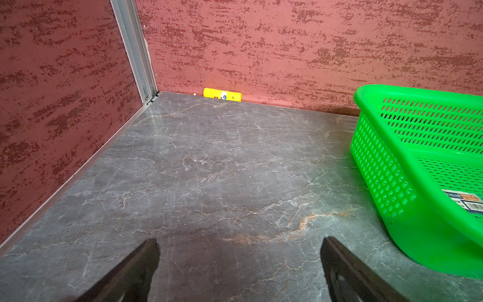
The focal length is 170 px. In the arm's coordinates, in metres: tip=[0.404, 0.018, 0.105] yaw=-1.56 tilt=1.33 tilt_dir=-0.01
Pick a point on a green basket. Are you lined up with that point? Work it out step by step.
Green basket: at (416, 145)
Where the gripper would land if lowered vertically: (231, 291)
Offset right in the image ≈ 0.333 m
Offset up in the image ≈ 0.200 m
Image right, in the arm's axes = (cos(yaw), sin(yaw)) = (cos(-1.56), sin(-1.56)) = (0.011, -1.000)
Image up, in the arm's axes = (-sin(yaw), cos(yaw)) = (1.000, 0.011)
Move = offset right × image right + offset up × image up = 0.333 × (0.011, -1.000) + 0.200 × (1.000, 0.011) = (0.204, -0.331) m
Goal = tip + move = (0.404, 0.018) + (0.204, -0.331) = (0.608, -0.313) m
Length of the move = √(0.204² + (-0.331)²) = 0.389 m
Lined up (within 0.02 m)? 0.389 ≥ 0.02, so no
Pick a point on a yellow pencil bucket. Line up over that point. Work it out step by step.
Yellow pencil bucket: at (213, 93)
Where the gripper would land if lowered vertically: (231, 291)
Offset right in the image ≈ -0.058 m
Offset up in the image ≈ 0.375 m
Image right, in the arm's axes = (cos(yaw), sin(yaw)) = (cos(-1.56), sin(-1.56)) = (0.011, -1.000)
Image up, in the arm's axes = (-sin(yaw), cos(yaw)) = (1.000, 0.011)
Move = offset right × image right + offset up × image up = -0.058 × (0.011, -1.000) + 0.375 × (1.000, 0.011) = (0.374, 0.062) m
Goal = tip + move = (0.404, 0.018) + (0.374, 0.062) = (0.778, 0.080) m
Length of the move = √(0.374² + 0.062²) = 0.379 m
Lined up to begin with (within 0.02 m)? 0.379 ≥ 0.02, so no
